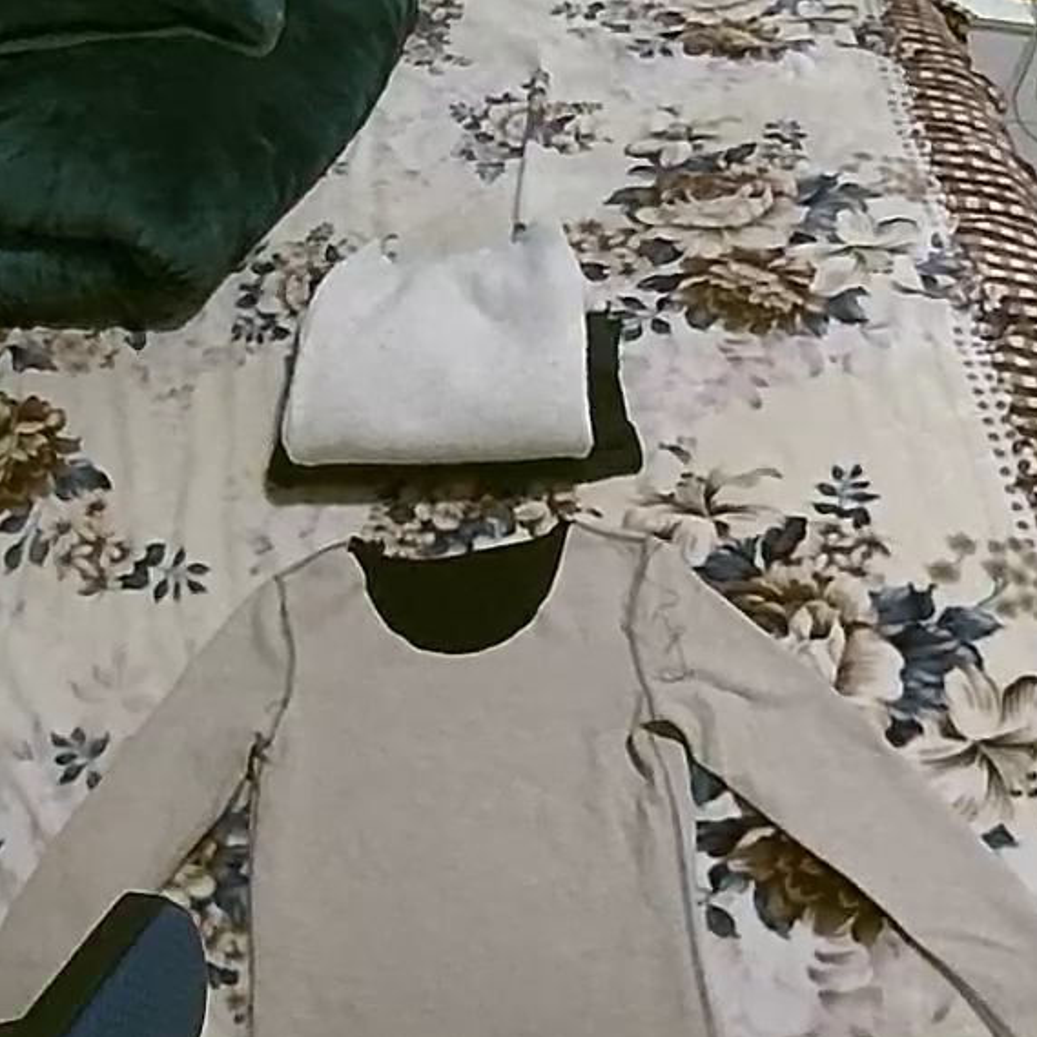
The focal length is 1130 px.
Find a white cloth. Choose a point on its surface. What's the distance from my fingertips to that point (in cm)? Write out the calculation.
Where the fingertips would meet: pixel (677, 894), depth ≈ 12.9 cm
White cloth: pixel (425, 358), depth ≈ 88.1 cm
Forward = object depth − fingertip depth = 88.1 − 12.9 = 75.2 cm
Right of the fingertips ≈ -19.6 cm
Down from the fingertips ≈ -21.8 cm
Straight-line distance = √(forward² + right² + down²) = √(75.2² + (-19.6)² + (-21.8)²) = 80.7 cm
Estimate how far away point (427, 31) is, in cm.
137.4
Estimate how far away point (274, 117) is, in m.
1.10
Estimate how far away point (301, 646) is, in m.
0.83
